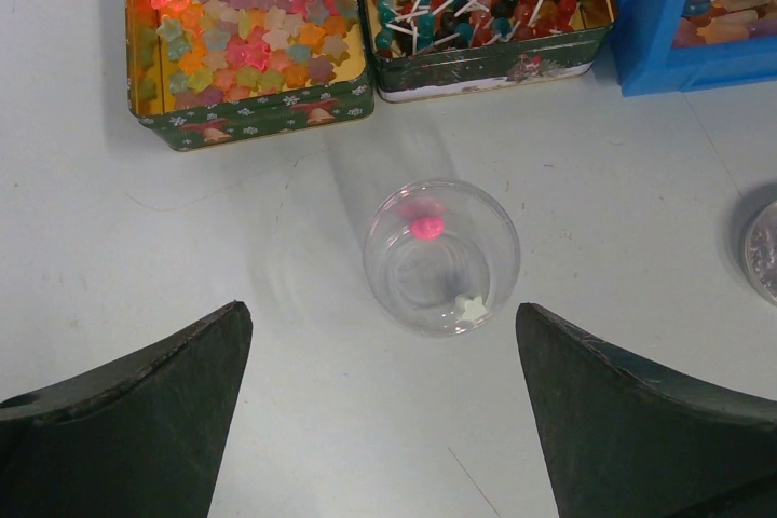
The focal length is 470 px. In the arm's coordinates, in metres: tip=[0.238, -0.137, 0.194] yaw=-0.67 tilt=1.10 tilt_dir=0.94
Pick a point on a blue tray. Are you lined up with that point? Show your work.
Blue tray: pixel (657, 67)
Where the gripper would land if it went straight down: (398, 341)
Error right in the image ≈ 0.174 m
Error up in the image ≈ 0.175 m
Image right, in the arm's axes = (cos(yaw), sin(yaw)) = (cos(-0.67), sin(-0.67)) = (0.784, -0.621)
Image up, in the arm's axes = (-sin(yaw), cos(yaw)) = (0.621, 0.784)
Move = error right × image right + error up × image up = 0.174 × (0.784, -0.621) + 0.175 × (0.621, 0.784) = (0.245, 0.029) m
Target = tip + move = (0.238, -0.137) + (0.245, 0.029) = (0.483, -0.108) m
Distance to move = √(0.245² + 0.029²) = 0.247 m
Lined up (within 0.02 m)? 0.247 ≥ 0.02, so no
